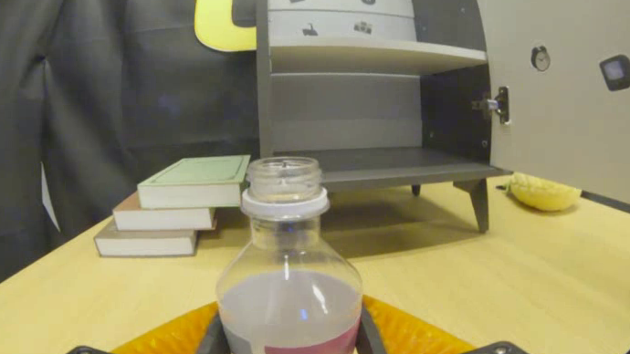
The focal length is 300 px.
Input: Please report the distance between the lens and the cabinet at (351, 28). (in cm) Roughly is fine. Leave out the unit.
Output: 61
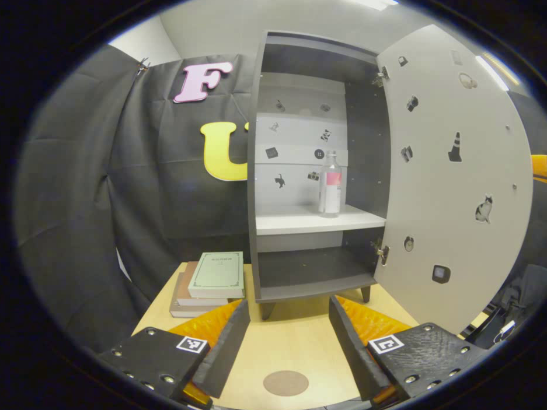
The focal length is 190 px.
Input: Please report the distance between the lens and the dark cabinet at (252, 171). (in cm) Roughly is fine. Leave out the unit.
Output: 35
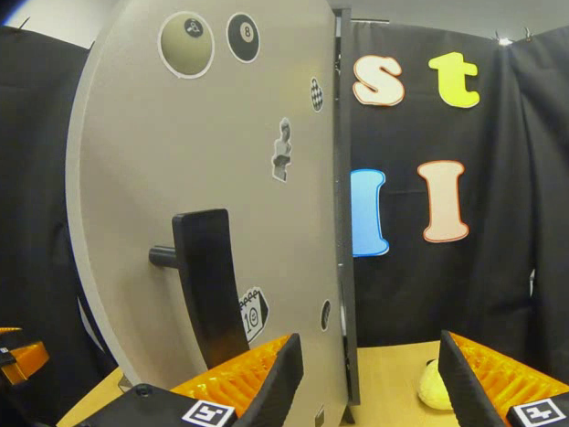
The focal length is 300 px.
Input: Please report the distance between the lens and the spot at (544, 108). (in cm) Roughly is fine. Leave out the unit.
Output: 62
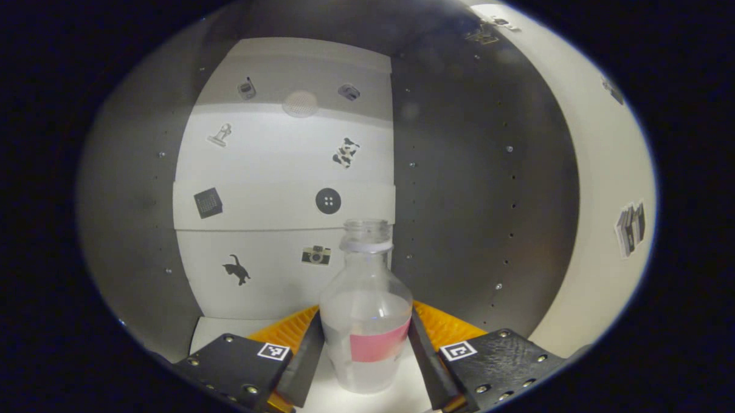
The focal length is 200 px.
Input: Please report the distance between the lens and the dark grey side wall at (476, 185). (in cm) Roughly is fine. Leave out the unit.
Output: 20
